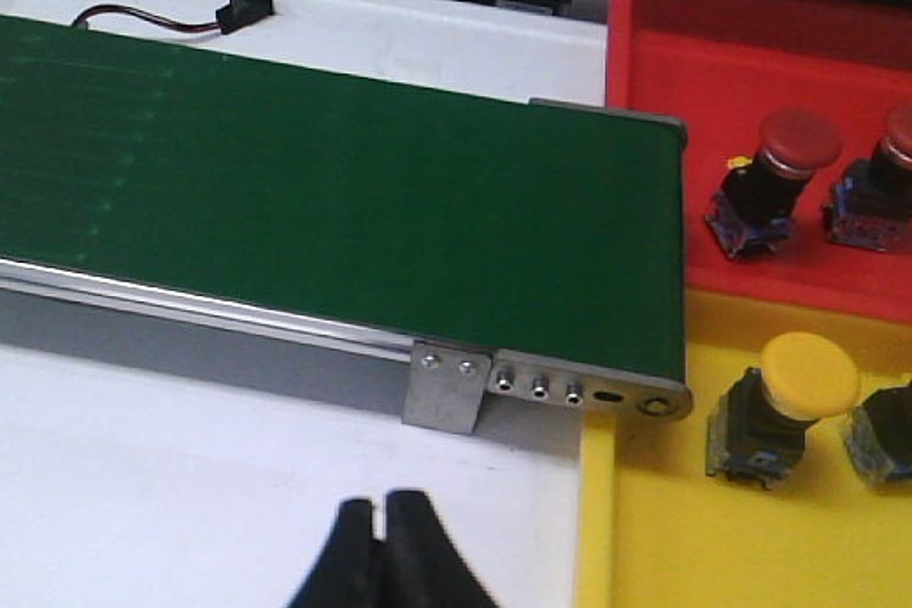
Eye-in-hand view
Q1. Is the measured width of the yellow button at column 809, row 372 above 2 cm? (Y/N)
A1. Y

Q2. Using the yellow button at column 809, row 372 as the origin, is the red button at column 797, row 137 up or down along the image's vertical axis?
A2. Up

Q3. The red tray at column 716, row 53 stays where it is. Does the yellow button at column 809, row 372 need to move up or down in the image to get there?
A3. Up

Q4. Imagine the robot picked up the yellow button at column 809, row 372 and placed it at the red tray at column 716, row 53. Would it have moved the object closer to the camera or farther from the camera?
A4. Farther

